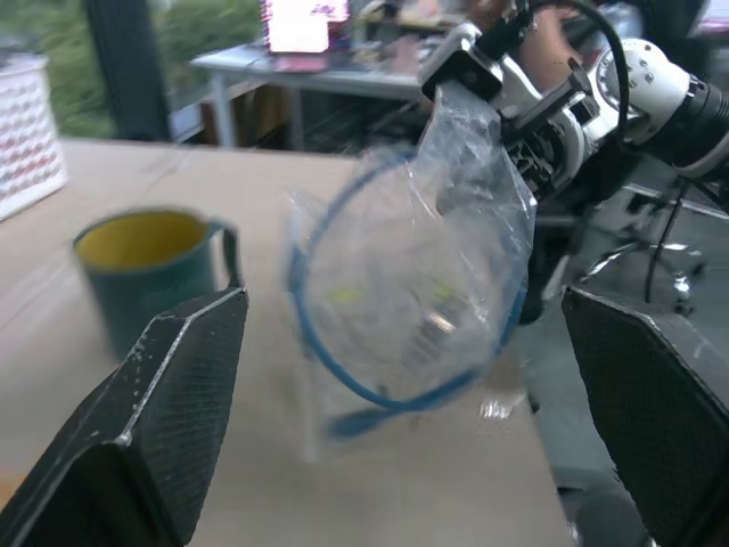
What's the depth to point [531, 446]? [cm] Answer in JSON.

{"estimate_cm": 27.8}

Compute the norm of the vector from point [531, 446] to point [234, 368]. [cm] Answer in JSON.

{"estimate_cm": 24.5}

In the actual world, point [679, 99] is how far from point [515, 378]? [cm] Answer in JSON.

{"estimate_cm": 22.6}

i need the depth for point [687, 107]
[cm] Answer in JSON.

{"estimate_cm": 31.0}

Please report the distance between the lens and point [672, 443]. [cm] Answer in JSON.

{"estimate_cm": 6.6}

